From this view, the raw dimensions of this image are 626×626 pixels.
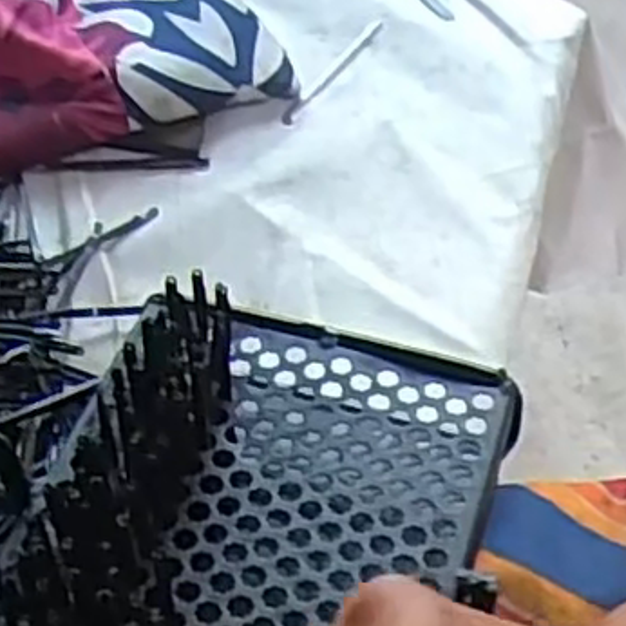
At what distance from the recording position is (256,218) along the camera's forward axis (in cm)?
60.2

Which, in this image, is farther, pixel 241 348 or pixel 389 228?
pixel 389 228

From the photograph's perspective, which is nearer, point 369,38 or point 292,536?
point 292,536

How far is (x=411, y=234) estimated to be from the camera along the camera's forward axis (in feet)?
1.995

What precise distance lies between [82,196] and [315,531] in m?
0.290

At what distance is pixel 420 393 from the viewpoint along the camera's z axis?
1.415 ft

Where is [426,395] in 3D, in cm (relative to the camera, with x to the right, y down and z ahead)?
(4.1, 3.0, 43.1)

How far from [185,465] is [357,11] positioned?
42.1cm

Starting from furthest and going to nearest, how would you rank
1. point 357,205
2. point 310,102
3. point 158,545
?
1. point 310,102
2. point 357,205
3. point 158,545

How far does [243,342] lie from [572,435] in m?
0.846

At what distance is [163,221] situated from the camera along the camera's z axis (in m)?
0.599

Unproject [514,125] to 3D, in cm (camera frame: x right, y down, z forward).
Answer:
(11.4, -10.6, 68.1)

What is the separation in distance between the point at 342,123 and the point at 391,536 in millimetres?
333

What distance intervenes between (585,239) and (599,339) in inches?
17.77

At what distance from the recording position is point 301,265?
0.583 m

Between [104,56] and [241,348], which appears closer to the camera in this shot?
[241,348]

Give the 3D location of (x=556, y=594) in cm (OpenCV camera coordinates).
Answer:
(9.7, 11.3, 47.4)

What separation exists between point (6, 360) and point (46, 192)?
133mm

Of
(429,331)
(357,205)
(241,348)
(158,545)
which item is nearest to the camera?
(158,545)

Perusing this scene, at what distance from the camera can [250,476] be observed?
1.326 feet

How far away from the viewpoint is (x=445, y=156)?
647 millimetres

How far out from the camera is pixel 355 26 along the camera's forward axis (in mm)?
737

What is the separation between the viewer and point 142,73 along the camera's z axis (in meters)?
0.642
